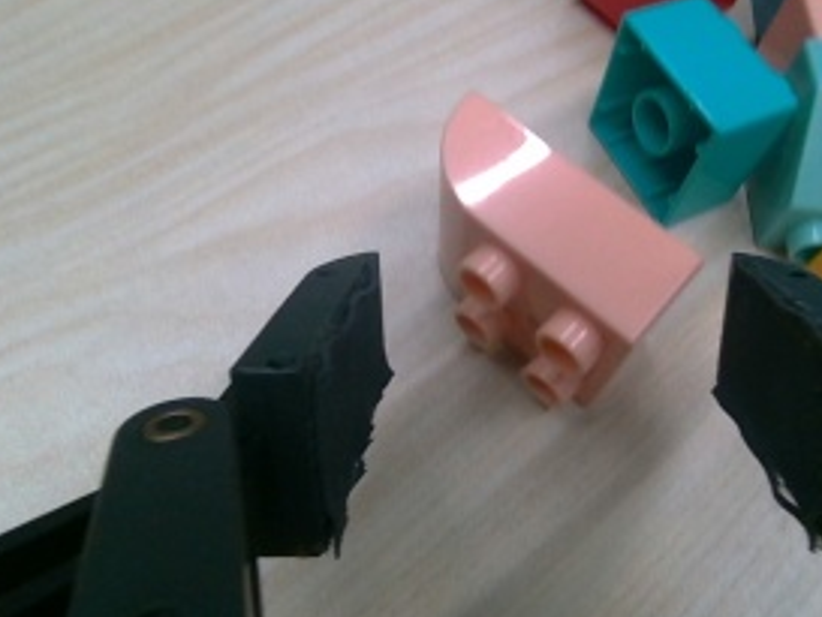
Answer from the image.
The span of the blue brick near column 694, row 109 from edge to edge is 36 millimetres.
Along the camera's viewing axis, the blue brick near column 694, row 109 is 116 millimetres out.
